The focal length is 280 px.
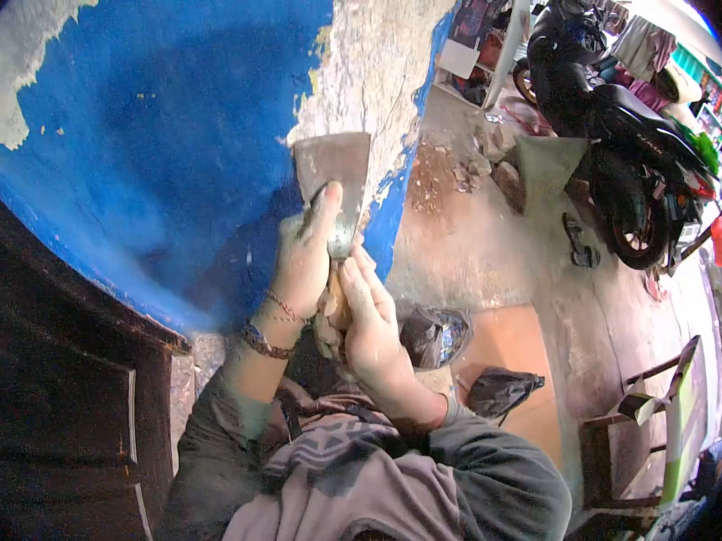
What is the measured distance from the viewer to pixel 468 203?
1085 mm

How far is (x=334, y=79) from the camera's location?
184 millimetres

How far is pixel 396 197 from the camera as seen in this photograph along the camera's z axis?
1.087 feet

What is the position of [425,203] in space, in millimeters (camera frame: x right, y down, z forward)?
(253, -257, 1040)

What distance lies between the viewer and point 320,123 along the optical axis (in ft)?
0.727

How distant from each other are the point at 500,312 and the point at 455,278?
208 mm

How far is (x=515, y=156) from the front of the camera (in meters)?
1.139

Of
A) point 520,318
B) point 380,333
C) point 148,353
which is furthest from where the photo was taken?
point 520,318

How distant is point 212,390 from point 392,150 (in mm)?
305

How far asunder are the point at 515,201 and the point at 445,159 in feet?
1.252

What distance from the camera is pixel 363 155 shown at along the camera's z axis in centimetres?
23.8

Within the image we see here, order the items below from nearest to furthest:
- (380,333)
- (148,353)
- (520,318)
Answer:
(380,333)
(148,353)
(520,318)

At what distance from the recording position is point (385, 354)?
233 mm

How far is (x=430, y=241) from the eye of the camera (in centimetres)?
96.3

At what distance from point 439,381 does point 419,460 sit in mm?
577

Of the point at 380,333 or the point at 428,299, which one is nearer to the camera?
the point at 380,333

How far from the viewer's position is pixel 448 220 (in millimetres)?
1022

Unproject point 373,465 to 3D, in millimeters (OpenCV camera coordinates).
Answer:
(15, 199, 232)

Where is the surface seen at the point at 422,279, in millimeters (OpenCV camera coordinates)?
(202, 29, 897)

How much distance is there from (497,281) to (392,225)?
2.317ft

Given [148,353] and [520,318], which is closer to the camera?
[148,353]

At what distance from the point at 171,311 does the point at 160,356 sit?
0.646 feet
